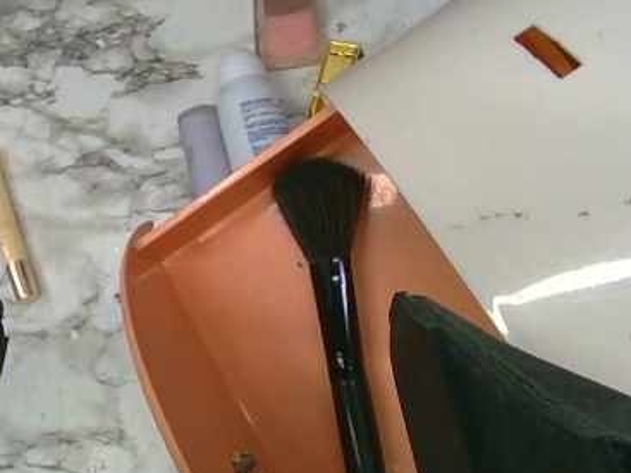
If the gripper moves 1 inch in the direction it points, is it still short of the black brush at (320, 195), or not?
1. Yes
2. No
1
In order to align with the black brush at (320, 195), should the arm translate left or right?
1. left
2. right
2
